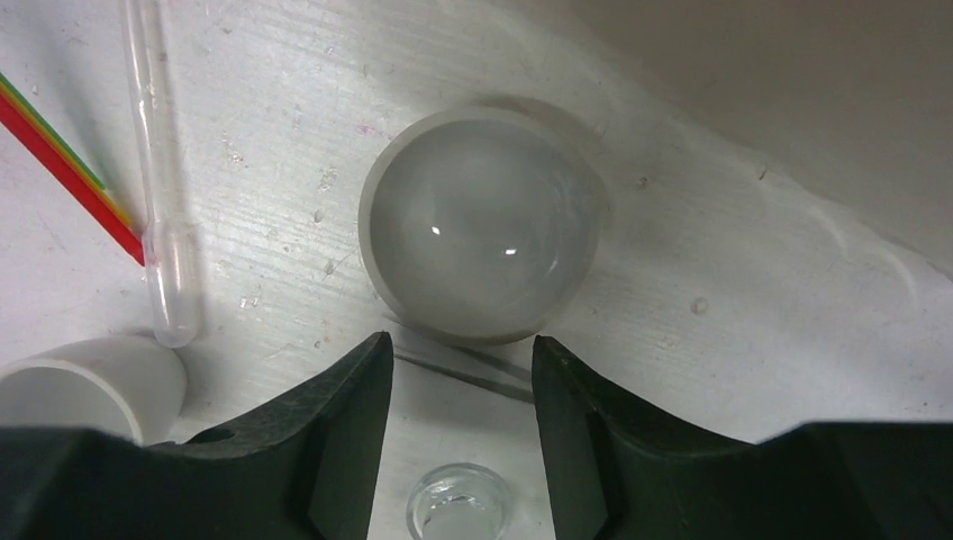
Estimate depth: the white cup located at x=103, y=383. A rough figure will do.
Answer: 126 millimeters
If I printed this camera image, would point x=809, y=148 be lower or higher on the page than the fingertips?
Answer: higher
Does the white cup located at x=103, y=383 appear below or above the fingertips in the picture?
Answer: below
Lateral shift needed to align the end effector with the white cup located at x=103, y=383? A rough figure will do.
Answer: left by 94 millimeters
